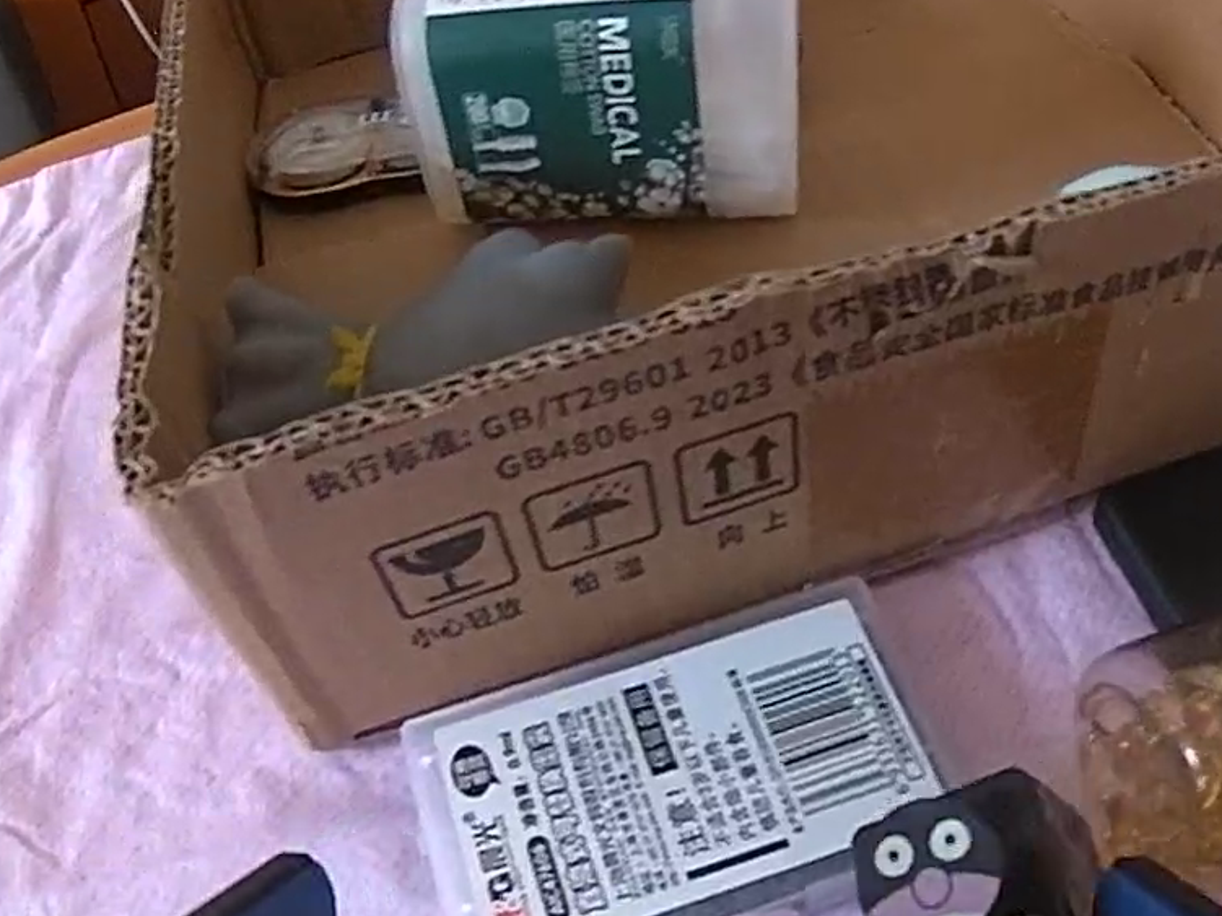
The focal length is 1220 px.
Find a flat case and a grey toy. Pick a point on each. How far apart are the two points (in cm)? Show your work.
Flat case: at (680, 791), depth ≈ 19.5 cm
Grey toy: at (420, 327), depth ≈ 20.2 cm
Offset across the image ≈ 9.0 cm
Depth offset = 20.2 − 19.5 = 0.7 cm
Distance = √(offset across the image² + depth offset²) = √(9.0² + 0.7²) = 9.0 cm
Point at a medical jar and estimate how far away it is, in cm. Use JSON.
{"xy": [599, 83], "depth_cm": 23.0}
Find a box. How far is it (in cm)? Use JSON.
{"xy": [892, 466], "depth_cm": 20.2}
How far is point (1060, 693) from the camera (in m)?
0.213
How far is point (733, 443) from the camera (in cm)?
18.5
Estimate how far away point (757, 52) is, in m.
0.225
